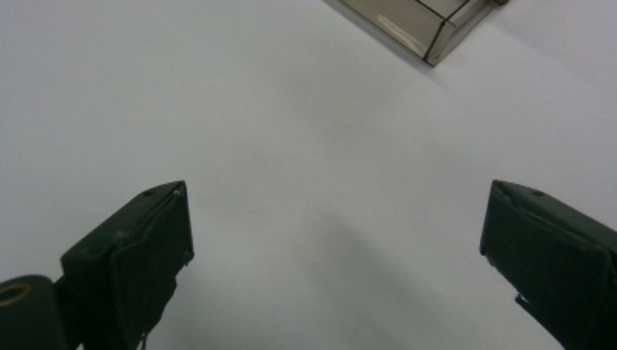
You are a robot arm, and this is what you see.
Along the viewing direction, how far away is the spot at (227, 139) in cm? 16.7 cm
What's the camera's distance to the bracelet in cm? I'd need a view that shows the bracelet, and this one doesn't.
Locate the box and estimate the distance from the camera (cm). (412, 17), 17.4 cm
